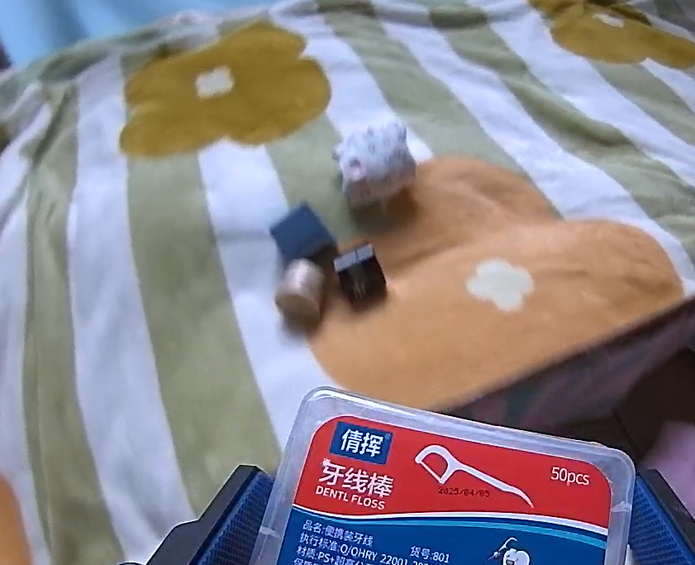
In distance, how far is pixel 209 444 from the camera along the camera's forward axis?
1.070ft

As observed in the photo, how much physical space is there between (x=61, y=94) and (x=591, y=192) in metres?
0.683

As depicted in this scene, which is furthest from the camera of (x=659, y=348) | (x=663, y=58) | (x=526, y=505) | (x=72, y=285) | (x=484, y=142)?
(x=663, y=58)

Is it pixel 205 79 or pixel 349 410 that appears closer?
pixel 349 410

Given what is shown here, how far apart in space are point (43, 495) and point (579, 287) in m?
0.443

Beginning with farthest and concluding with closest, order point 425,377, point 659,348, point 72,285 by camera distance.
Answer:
point 72,285 > point 425,377 > point 659,348

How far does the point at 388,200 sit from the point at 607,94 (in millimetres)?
327

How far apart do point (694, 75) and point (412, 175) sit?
0.474 m

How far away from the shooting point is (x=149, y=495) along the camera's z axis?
0.311 meters

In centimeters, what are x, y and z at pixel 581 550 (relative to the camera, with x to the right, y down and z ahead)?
(4.6, 5.5, 8.6)

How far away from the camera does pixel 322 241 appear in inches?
15.69

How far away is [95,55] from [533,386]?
29.30 inches

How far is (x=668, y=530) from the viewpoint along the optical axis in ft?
0.239

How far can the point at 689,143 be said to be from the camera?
0.454 metres

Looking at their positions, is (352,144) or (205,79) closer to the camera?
(352,144)

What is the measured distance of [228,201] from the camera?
0.451 meters

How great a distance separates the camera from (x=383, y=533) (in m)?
0.094

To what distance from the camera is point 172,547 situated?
8.4 cm

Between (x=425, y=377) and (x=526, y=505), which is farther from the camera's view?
(x=425, y=377)

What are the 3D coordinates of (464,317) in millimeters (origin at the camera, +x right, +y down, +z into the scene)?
(84, 25, 358)

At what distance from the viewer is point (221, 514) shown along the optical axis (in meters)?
0.092

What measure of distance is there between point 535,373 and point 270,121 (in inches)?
16.62

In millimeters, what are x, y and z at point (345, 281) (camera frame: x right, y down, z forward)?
(-2, -1, 387)
